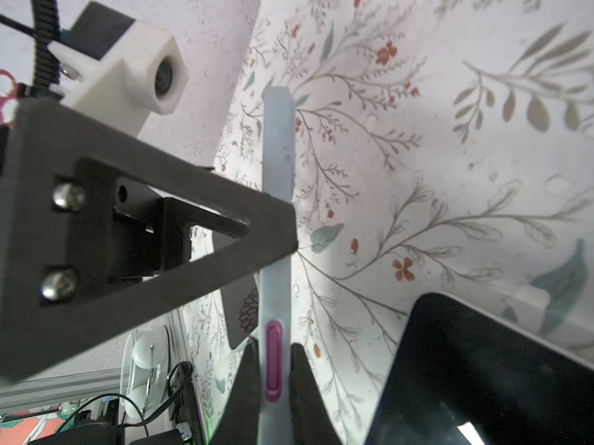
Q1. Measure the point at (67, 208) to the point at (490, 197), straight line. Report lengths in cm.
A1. About 15.0 centimeters.

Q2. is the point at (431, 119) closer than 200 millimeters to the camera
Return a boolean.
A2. true

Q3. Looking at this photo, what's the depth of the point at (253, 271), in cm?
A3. 7.7 centimeters, roughly.

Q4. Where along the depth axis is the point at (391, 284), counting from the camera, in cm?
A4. Close to 13.7 centimeters.

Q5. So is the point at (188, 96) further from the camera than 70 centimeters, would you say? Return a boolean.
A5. false

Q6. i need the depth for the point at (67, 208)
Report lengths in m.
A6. 0.061 meters, roughly.

